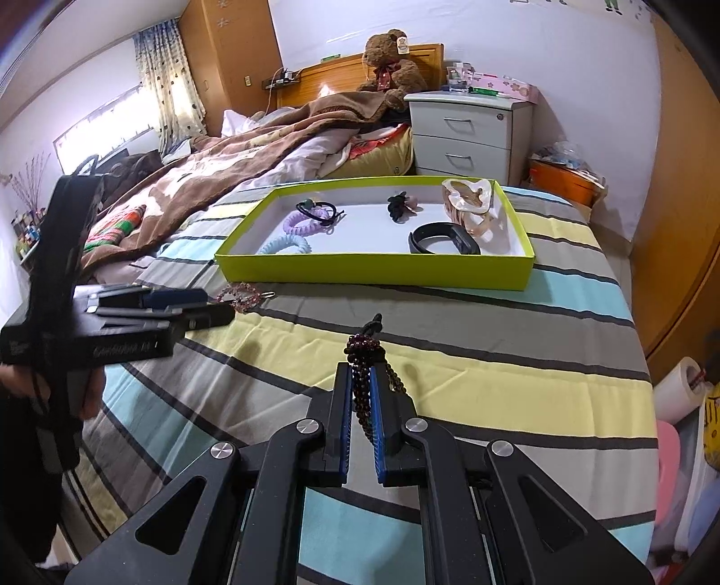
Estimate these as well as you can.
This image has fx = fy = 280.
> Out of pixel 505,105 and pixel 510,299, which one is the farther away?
pixel 505,105
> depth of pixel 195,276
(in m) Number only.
0.282
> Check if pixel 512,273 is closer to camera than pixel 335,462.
no
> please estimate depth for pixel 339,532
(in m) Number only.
0.105
